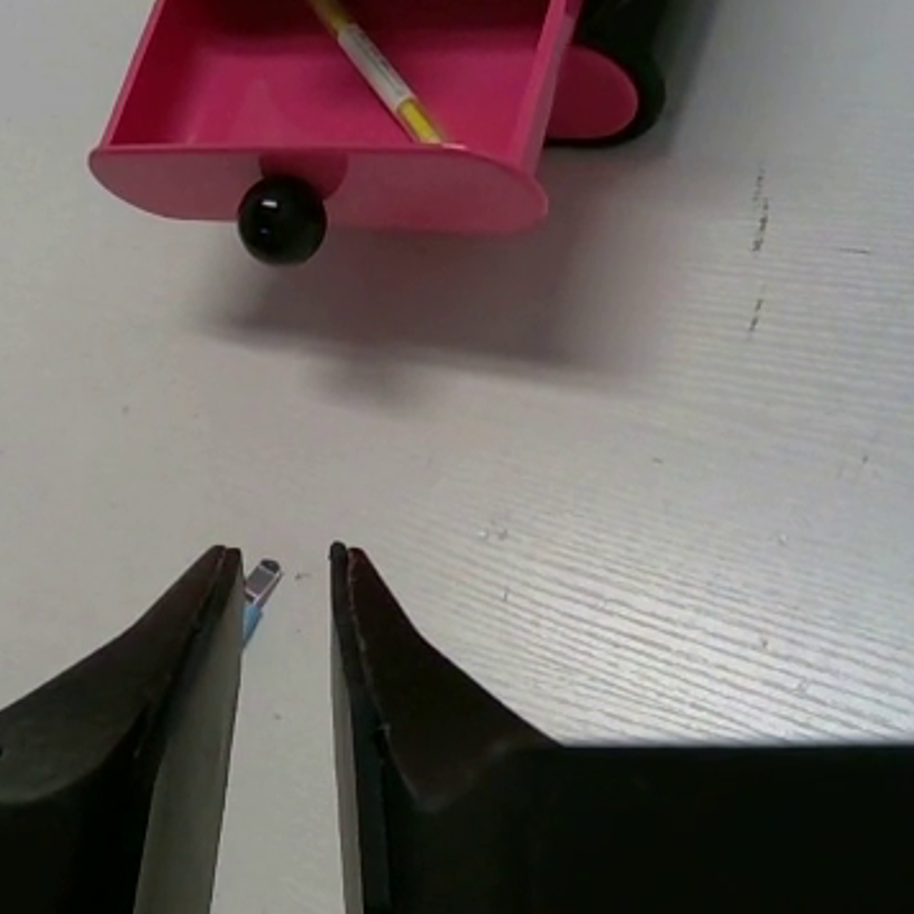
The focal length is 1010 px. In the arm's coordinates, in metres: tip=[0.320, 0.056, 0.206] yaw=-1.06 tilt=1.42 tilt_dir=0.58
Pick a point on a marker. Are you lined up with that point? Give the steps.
Marker: pixel (354, 39)
Spot straight below the gripper: (570, 799)
Error right in the image ~ -0.032 m
Error up in the image ~ 0.258 m
Image right, in the arm's axes = (cos(yaw), sin(yaw)) = (cos(-1.06), sin(-1.06)) = (0.489, -0.872)
Image up, in the arm's axes = (-sin(yaw), cos(yaw)) = (0.872, 0.489)
Move = error right * image right + error up * image up = -0.032 * (0.489, -0.872) + 0.258 * (0.872, 0.489) = (0.209, 0.154) m
New position = tip + move = (0.320, 0.056) + (0.209, 0.154) = (0.529, 0.210) m
Distance to move = sqrt(0.209**2 + 0.154**2) = 0.260 m
Lined up (within 0.02 m)? 0.260 >= 0.02, so no
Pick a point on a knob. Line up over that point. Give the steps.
Knob: pixel (280, 218)
Spot straight below the gripper: (570, 799)
Error right in the image ~ -0.057 m
Error up in the image ~ 0.173 m
Image right, in the arm's axes = (cos(yaw), sin(yaw)) = (cos(-1.06), sin(-1.06)) = (0.489, -0.872)
Image up, in the arm's axes = (-sin(yaw), cos(yaw)) = (0.872, 0.489)
Move = error right * image right + error up * image up = -0.057 * (0.489, -0.872) + 0.173 * (0.872, 0.489) = (0.123, 0.134) m
New position = tip + move = (0.320, 0.056) + (0.123, 0.134) = (0.443, 0.190) m
Distance to move = sqrt(0.123**2 + 0.134**2) = 0.182 m
Lined up before moving (within 0.02 m)? 0.182 >= 0.02, so no
